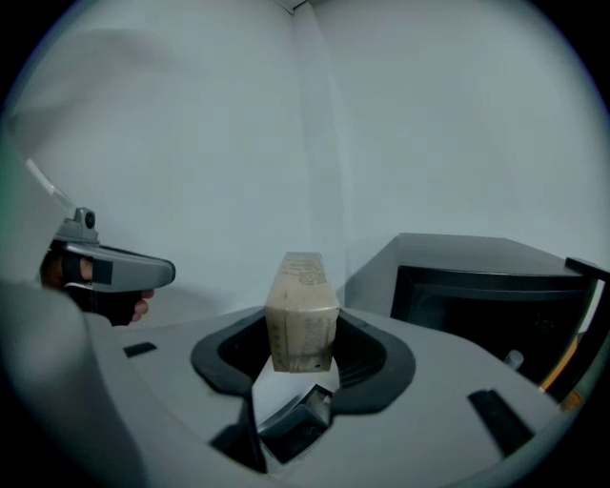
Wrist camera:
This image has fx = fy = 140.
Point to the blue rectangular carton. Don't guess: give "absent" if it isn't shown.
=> absent
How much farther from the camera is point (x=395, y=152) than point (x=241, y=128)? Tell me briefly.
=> Compared with point (x=241, y=128), point (x=395, y=152) is farther from the lens by 8.0 cm.
